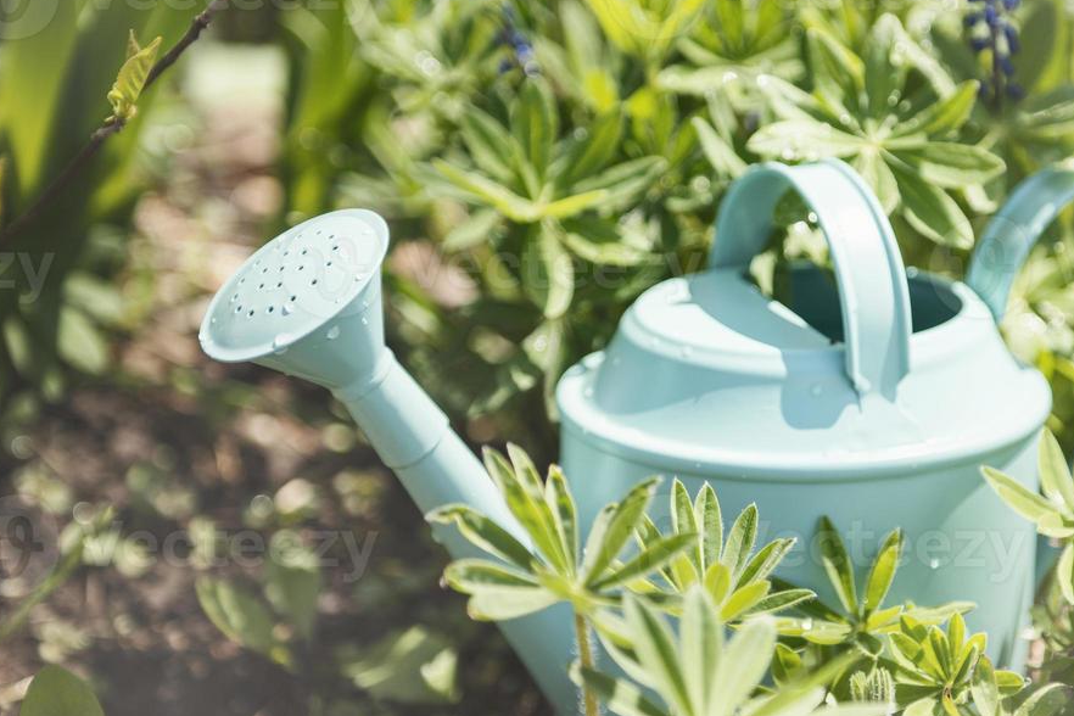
Could you tell me how far apart the thin branch at (117, 117) and the mint green watering can at (756, 381) really are in m? Return JSON.

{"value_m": 0.137}

What's the distance between the spot at pixel (27, 480) and the watering can spout at (357, 365) in m? Return JSON.

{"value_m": 0.206}

For this image, determine the depth of the mint green watering can. Give it in m. Return JSON.

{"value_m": 0.419}

